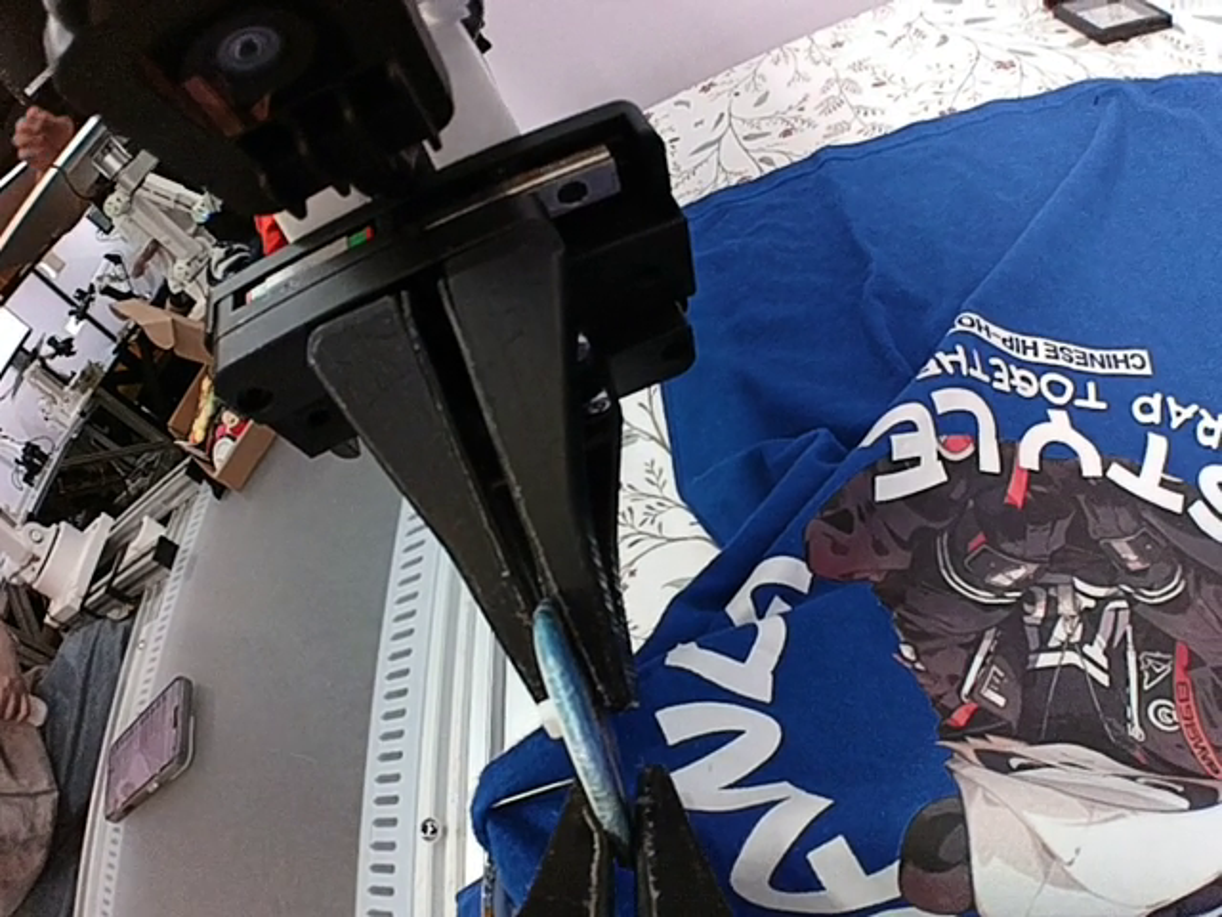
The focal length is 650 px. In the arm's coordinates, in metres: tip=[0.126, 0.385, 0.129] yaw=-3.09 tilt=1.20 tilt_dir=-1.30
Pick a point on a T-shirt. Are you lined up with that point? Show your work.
T-shirt: at (995, 247)
Spot straight below the gripper: (813, 835)
Error right in the image ~ 0.139 m
Error up in the image ~ 0.216 m
Image right, in the arm's axes = (cos(yaw), sin(yaw)) = (cos(-3.09), sin(-3.09)) = (-0.999, -0.052)
Image up, in the arm's axes = (-sin(yaw), cos(yaw)) = (0.052, -0.999)
Move = error right * image right + error up * image up = 0.139 * (-0.999, -0.052) + 0.216 * (0.052, -0.999) = (-0.128, -0.223) m
Target = tip + move = (0.126, 0.385) + (-0.128, -0.223) = (-0.002, 0.162) m
Length of the move = sqrt((-0.128)**2 + (-0.223)**2) = 0.257 m
Lined up (within 0.02 m)? 0.257 >= 0.02, so no
